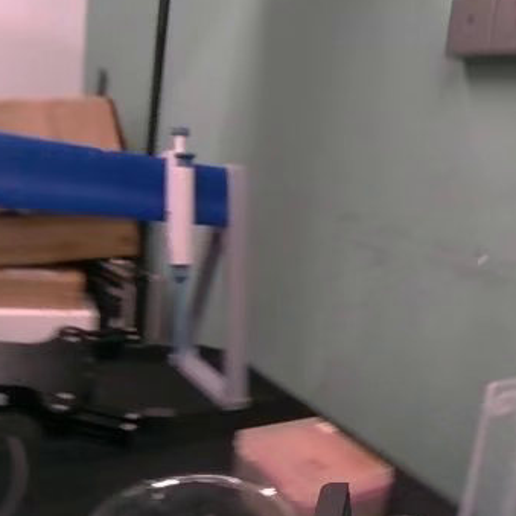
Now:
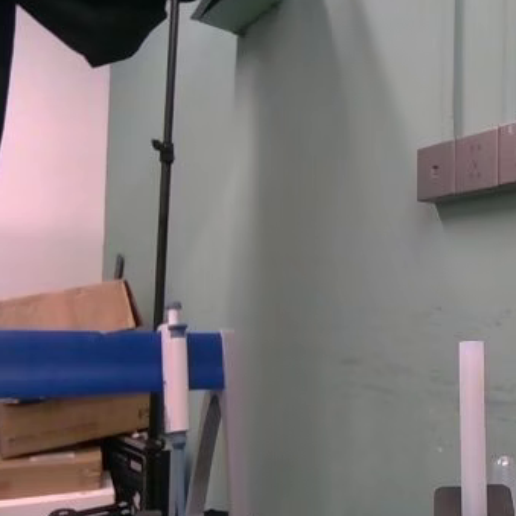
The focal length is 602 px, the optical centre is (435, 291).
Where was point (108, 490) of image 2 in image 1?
[88, 312]
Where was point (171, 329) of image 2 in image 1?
[177, 157]
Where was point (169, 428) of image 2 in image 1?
[172, 260]
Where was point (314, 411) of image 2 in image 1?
[305, 262]
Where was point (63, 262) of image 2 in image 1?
[40, 68]
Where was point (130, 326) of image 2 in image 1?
[117, 148]
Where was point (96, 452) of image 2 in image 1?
[74, 274]
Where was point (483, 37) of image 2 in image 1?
out of view
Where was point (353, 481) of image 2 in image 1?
[340, 335]
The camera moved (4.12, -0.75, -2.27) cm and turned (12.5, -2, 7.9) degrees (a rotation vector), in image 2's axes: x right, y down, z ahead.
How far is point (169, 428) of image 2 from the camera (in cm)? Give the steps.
Same point in image 1: (172, 260)
Lens distortion: small
Corrected for the turn = (172, 260) rotated by (-12.5, 2, -7.9) degrees = (199, 427)
Parallax in x = 199 − 169 = 30 px
Pixels from centre = 199 − 435 = -236 px
Depth = (focal length × move right − pixels from centre × move ahead) / parallax = (602 × 4.12 − (-236) × (-2.27)) / 30 = (2480.24 − 535.72) / 30 = 1944.52 / 30 = 64.8 cm
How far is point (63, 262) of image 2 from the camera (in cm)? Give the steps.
Same point in image 1: (40, 68)
Lens distortion: too large to triangulate
Estimated depth ≈ 238.5 cm
